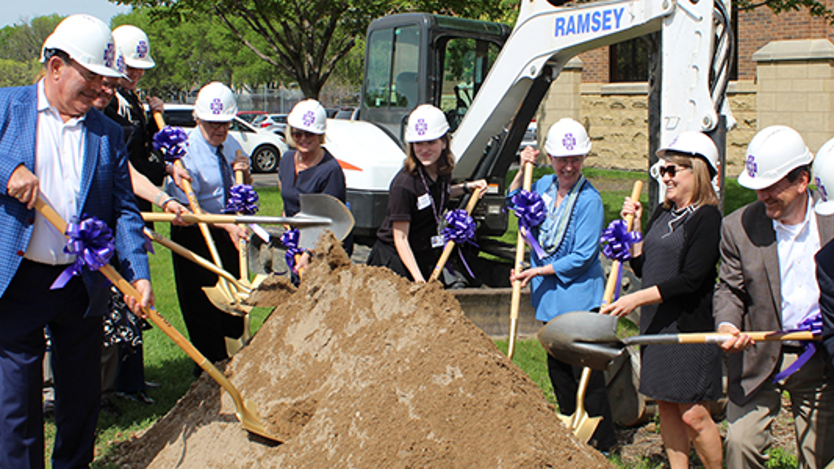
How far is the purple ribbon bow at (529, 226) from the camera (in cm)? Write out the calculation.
Edge pixels: (517, 191), (547, 256)
Actual size: about 40.0 cm
Size in pixels = sqrt((547 - 517)^2 + (256 - 191)^2) = 72 px
Focal length: about 830 px
Distance = focal length * actual size / size in pixels = 830 * 40.0 / 72 = 461.1 cm
